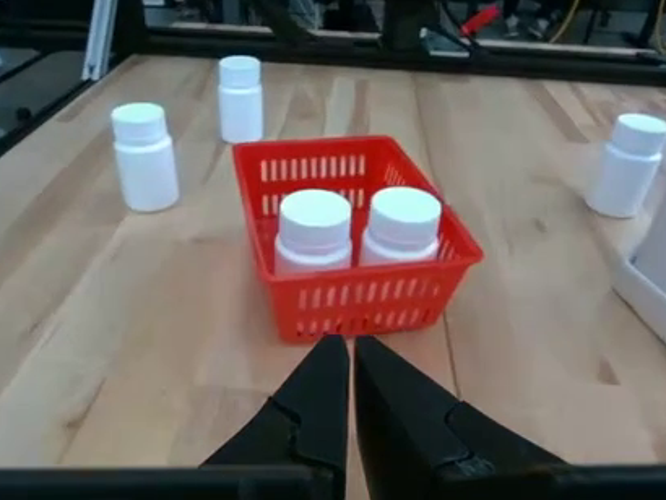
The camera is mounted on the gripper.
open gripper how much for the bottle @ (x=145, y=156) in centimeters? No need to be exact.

Around 4 cm, I'd say.

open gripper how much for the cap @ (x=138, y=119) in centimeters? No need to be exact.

Around 4 cm, I'd say.

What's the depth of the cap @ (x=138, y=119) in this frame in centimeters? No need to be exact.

The cap @ (x=138, y=119) sits about 35 cm away.

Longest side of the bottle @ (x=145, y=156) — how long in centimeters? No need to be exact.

It measures roughly 8 cm.

